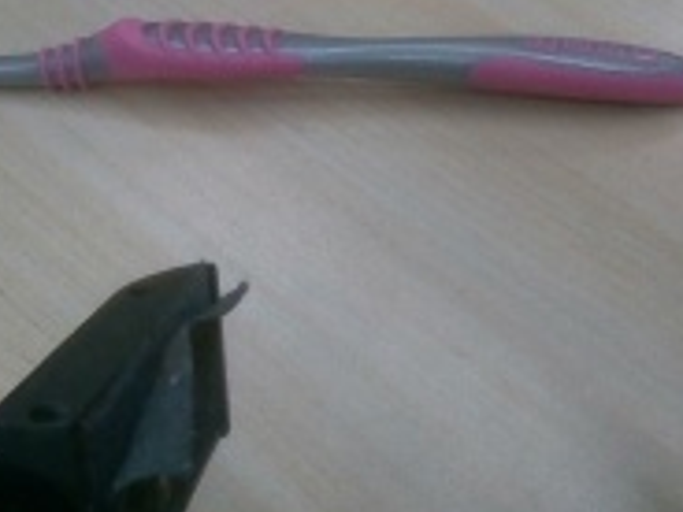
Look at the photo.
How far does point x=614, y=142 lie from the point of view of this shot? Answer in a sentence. Looking through the camera, point x=614, y=142 is about 15.6 centimeters away.
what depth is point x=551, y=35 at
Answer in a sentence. In this image, the depth of point x=551, y=35 is roughly 17.1 centimeters.
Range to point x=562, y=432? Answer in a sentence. The depth at point x=562, y=432 is 12.9 centimeters.
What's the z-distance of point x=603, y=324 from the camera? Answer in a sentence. From the viewpoint of this photo, point x=603, y=324 is 13.8 centimeters away.
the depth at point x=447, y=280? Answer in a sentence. In this image, the depth of point x=447, y=280 is roughly 14.4 centimeters.
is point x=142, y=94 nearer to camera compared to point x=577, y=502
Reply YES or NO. NO
